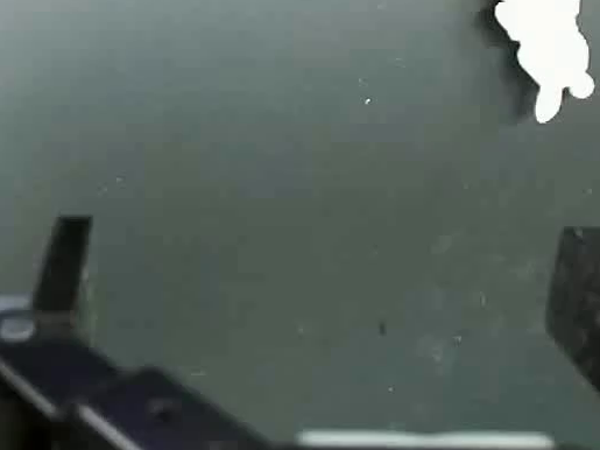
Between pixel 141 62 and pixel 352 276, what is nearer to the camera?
pixel 141 62

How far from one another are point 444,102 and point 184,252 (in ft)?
0.56

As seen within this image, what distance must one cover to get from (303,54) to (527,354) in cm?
26.3

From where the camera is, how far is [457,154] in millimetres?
517

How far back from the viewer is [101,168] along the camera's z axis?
0.46 m

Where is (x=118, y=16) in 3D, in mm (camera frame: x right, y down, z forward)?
(-94, -108, 428)

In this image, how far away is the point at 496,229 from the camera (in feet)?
1.79

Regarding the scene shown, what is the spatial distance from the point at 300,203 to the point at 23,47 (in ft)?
0.59

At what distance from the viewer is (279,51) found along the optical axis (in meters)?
0.46

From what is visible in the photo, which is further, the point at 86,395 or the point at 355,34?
the point at 355,34

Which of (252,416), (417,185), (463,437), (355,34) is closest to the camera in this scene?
(355,34)

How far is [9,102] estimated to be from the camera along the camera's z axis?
1.407ft

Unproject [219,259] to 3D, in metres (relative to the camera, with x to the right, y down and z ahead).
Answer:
(-0.048, 0.020, 0.502)

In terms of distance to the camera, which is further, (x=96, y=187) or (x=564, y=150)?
(x=564, y=150)

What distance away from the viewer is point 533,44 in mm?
495

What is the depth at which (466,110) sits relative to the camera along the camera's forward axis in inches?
19.94

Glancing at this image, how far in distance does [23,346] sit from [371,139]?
40.0 cm

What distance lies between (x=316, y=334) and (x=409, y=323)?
60mm

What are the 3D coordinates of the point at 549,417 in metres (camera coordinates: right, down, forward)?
(0.165, 0.129, 0.626)

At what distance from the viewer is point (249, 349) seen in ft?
1.75

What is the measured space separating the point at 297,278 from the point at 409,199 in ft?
0.26

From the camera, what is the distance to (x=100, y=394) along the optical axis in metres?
0.10

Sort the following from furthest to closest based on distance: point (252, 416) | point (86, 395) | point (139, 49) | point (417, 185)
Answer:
1. point (252, 416)
2. point (417, 185)
3. point (139, 49)
4. point (86, 395)
